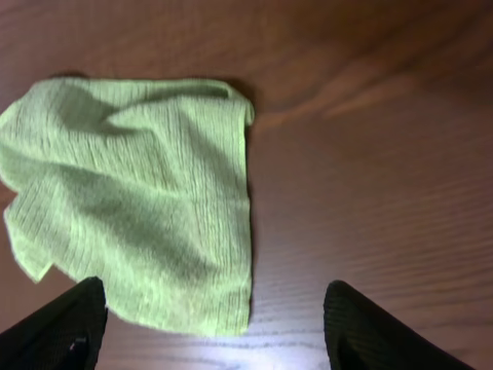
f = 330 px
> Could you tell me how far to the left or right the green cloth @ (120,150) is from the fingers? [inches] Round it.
My estimate is 3 in to the left.
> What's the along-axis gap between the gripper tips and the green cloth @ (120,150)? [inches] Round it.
Something like 7 in.
